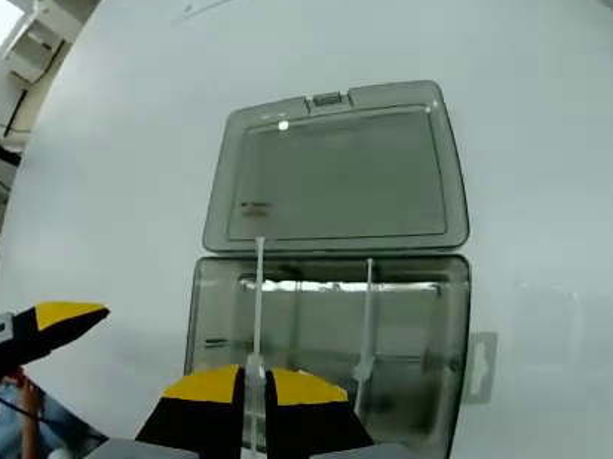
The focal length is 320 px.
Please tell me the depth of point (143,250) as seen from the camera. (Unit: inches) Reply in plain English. Point (143,250) lies at roughly 10.6 in from the camera.
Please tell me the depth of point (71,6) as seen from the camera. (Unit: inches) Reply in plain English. Point (71,6) lies at roughly 80.8 in from the camera.
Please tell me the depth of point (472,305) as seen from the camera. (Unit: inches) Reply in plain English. Point (472,305) lies at roughly 6.8 in from the camera.
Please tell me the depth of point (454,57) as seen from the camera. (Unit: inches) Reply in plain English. Point (454,57) lies at roughly 8.6 in from the camera.
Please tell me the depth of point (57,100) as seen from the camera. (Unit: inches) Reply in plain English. Point (57,100) lies at roughly 19.1 in from the camera.
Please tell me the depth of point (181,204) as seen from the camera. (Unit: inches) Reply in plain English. Point (181,204) lies at roughly 10.5 in from the camera.
